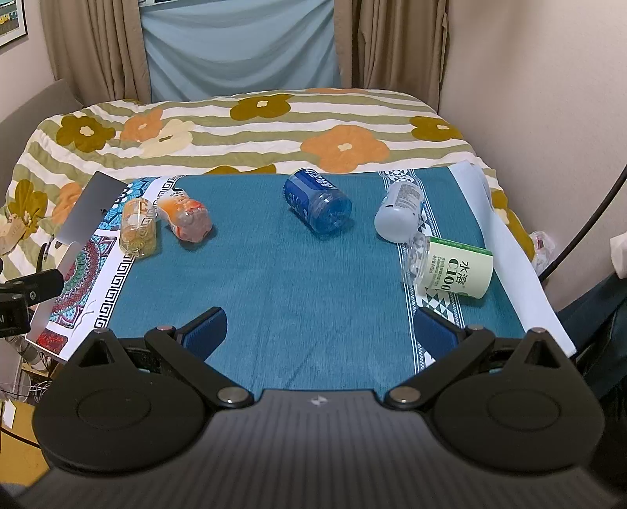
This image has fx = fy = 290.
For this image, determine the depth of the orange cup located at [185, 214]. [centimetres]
Roughly 37.3 centimetres.
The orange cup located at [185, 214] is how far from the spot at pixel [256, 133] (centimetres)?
About 72.4 centimetres.
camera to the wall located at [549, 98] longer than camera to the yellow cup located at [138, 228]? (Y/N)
Y
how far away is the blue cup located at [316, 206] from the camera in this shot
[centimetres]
I'd estimate 38.2 centimetres.
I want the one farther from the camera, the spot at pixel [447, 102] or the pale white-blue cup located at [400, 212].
The more distant is the spot at pixel [447, 102].
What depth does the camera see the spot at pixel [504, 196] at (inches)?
Roughly 25.1 inches from the viewpoint.
